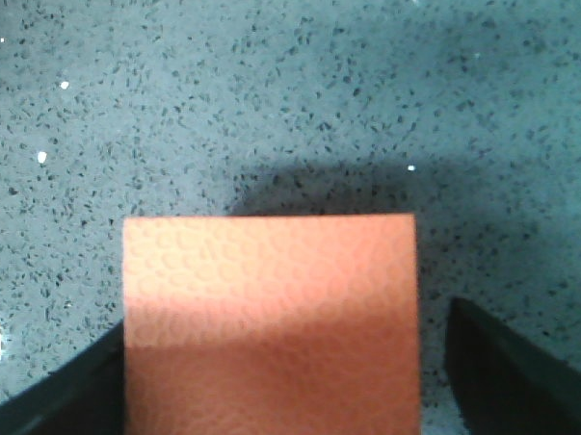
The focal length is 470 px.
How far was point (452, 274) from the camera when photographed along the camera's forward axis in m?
0.14

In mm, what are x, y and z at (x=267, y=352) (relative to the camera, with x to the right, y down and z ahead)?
(-4, 26, 93)

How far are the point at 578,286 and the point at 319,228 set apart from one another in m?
0.09

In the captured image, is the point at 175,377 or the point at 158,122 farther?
the point at 158,122

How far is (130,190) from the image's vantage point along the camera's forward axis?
0.17m

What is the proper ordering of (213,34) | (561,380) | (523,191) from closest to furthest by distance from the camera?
(561,380), (523,191), (213,34)

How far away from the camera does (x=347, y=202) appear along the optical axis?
0.15 m

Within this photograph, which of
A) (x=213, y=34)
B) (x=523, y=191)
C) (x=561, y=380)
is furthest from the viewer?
(x=213, y=34)

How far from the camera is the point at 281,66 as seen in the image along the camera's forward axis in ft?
0.52

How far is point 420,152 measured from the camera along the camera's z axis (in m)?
0.15

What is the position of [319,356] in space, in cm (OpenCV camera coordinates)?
(0.6, 2.7, 9.2)

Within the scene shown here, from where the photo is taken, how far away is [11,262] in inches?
6.92

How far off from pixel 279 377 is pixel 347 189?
75mm

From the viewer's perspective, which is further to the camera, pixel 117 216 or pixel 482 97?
pixel 117 216

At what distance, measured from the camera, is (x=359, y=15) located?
0.15m

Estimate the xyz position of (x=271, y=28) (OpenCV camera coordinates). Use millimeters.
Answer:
(-6, -64, 160)

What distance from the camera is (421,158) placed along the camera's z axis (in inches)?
5.81

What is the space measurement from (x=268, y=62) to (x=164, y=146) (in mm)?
47

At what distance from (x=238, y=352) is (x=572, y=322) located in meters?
0.10

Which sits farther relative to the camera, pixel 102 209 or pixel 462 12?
pixel 102 209

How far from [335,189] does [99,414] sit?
9.4 centimetres

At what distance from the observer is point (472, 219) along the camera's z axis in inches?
5.67

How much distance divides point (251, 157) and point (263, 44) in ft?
0.13
